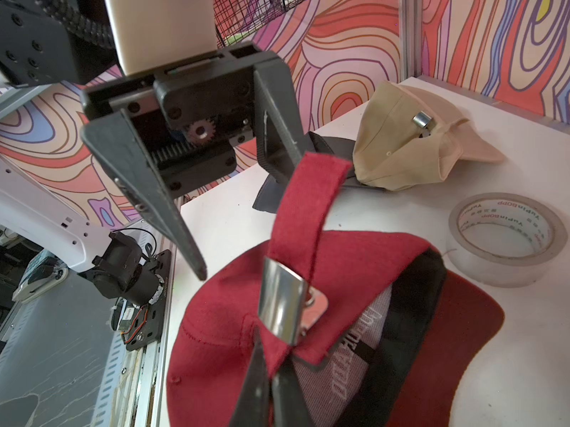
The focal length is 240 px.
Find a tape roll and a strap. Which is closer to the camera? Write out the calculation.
Tape roll: at (509, 235), depth ≈ 30.9 cm
Strap: at (302, 193), depth ≈ 8.0 cm
Depths: 8.0 < 30.9
Closer to the camera: strap
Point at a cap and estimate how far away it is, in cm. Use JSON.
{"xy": [400, 157], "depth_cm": 34.8}
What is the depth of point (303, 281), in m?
0.078
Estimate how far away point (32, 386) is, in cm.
47.4
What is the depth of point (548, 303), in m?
0.254
